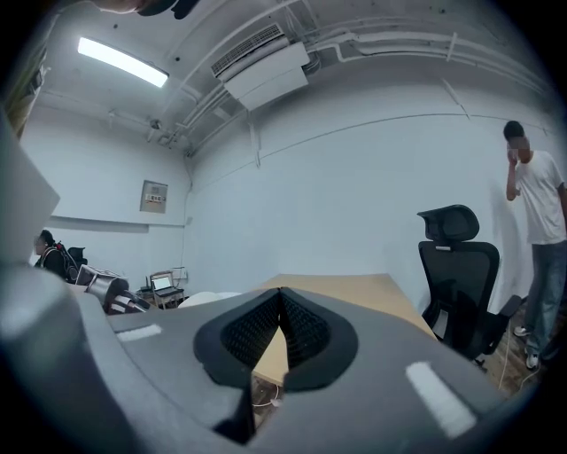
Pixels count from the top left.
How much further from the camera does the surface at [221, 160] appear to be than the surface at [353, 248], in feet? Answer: 3.3
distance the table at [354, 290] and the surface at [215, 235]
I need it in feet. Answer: 6.3
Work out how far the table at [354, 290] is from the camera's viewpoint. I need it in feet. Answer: 2.4
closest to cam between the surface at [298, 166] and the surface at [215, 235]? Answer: surface at [298, 166]
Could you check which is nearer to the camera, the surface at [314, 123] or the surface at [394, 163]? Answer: surface at [394, 163]
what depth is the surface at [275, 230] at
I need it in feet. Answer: 4.7
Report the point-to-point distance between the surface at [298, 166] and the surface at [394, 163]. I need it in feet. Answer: 3.1
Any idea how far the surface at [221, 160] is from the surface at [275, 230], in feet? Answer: 5.3
